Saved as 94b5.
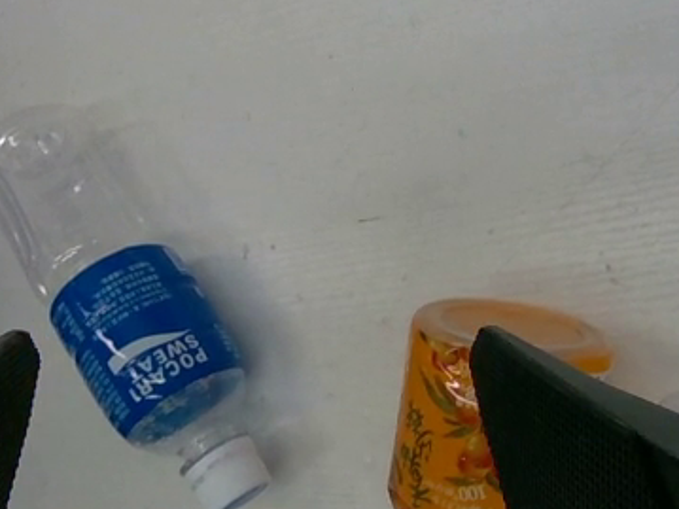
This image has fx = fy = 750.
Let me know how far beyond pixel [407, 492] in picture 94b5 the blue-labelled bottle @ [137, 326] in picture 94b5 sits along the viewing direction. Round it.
5cm

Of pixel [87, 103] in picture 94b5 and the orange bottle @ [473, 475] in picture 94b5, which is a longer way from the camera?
Pixel [87, 103] in picture 94b5

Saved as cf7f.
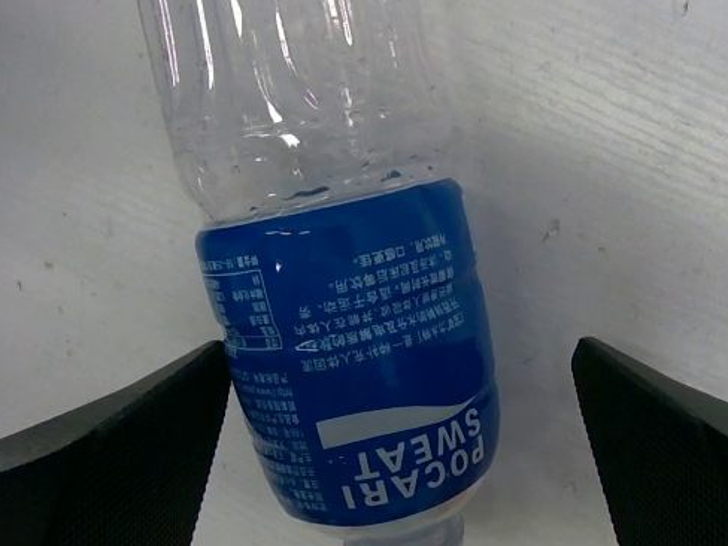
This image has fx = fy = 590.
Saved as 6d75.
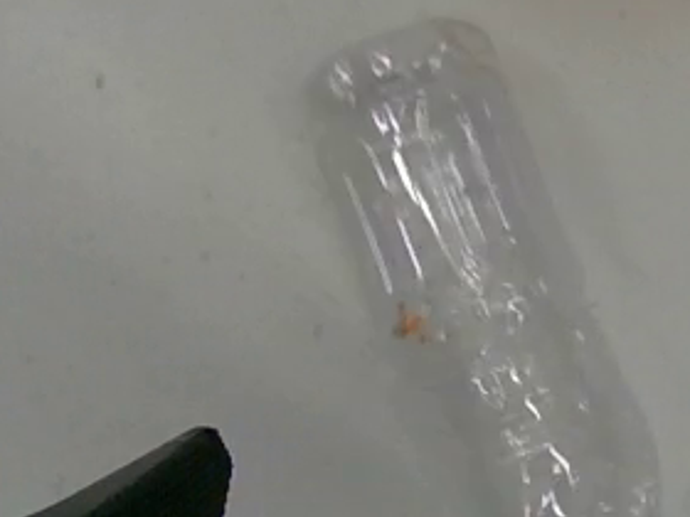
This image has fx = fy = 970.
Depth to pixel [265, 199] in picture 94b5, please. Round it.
35cm

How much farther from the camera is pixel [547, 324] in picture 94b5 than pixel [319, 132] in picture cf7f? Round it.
8cm

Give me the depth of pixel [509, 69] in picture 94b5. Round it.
31cm

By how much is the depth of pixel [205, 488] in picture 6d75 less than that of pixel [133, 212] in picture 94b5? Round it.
23cm

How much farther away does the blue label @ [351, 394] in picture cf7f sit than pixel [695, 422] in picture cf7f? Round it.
3cm

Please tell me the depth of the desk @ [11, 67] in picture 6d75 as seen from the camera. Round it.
34cm

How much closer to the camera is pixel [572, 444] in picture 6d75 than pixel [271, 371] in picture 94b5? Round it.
7cm

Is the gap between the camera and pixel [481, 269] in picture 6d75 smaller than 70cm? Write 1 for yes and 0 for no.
1

